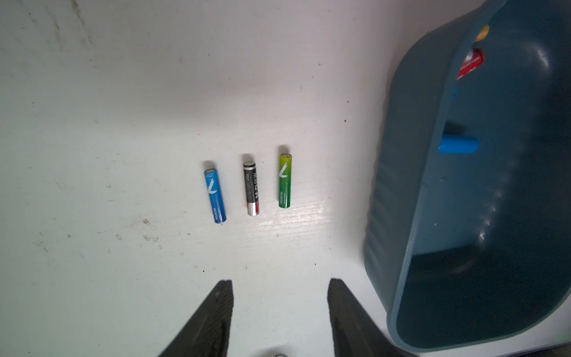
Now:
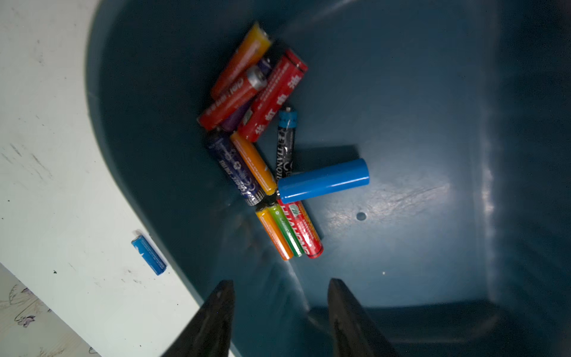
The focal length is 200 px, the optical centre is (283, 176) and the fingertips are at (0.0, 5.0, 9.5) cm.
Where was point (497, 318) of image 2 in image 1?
[477, 254]
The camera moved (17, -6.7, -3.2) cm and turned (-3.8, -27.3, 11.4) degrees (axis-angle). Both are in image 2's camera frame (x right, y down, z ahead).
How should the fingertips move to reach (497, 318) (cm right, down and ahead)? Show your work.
Same point in image 1: (477, 254)
Lens distortion: small
Without the rotation = (477, 254) rotated by (3.8, 27.3, -11.4) degrees = (899, 222)
Shift in x = 899 - 497 = 402 px
Pixels from centre = 899 - 283 = 616 px
Depth = (focal length * move right - pixels from centre * move ahead) / shift = (200 * 17 - 616 * (-3.2)) / 402 = (3400 - (-1971.2)) / 402 = 5371.2 / 402 = 13.4 cm
Right of the camera ~ 14.5 cm
Down from the camera ~ 9.0 cm
From the fingertips = (right, down, depth) - fingertips = (14.5, 9.0, 13.4) - (0.0, 5.0, 9.5) = (14.5, 4.0, 3.9) cm
Between the fingers? no
